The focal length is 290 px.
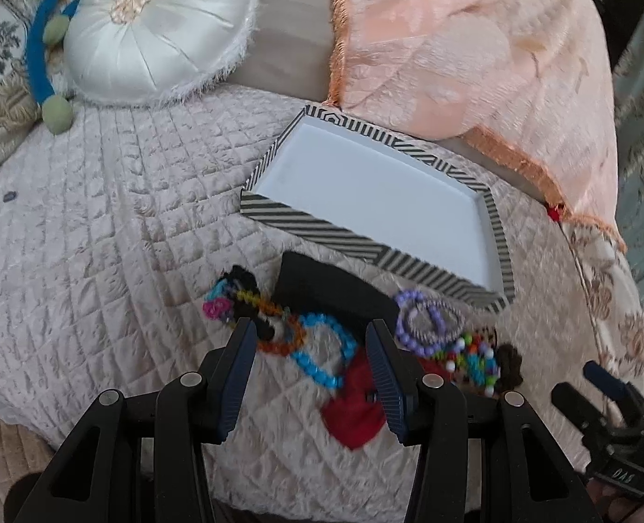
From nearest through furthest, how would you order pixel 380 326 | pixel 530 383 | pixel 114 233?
pixel 380 326 < pixel 114 233 < pixel 530 383

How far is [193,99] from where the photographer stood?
39.8cm

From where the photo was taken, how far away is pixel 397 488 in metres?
0.18

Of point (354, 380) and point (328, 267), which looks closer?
point (354, 380)

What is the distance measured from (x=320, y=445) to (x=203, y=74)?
1.650 ft

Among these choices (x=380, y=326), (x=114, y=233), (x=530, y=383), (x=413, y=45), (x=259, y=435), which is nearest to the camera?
(x=380, y=326)

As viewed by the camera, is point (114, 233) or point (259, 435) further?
point (114, 233)

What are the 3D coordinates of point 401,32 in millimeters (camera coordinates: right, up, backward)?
(145, 400, -371)

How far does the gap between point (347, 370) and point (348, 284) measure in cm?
6.8

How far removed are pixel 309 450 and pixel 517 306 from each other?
0.33 metres

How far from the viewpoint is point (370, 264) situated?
0.968 feet

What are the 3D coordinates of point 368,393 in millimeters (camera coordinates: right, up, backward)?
(36, -100, -198)

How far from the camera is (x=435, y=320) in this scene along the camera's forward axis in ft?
0.90

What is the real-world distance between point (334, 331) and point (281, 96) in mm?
477

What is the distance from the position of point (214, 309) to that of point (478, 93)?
55.6cm

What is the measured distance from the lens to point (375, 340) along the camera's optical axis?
104mm

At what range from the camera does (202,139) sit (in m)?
0.34

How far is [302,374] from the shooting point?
212 mm

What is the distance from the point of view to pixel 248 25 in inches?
13.43

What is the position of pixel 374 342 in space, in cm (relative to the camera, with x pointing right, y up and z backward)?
(2.0, -3.1, -10.4)

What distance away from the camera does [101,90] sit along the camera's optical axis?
1.008 feet

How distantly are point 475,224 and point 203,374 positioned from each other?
43.1 cm

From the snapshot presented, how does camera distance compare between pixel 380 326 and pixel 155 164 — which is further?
pixel 155 164
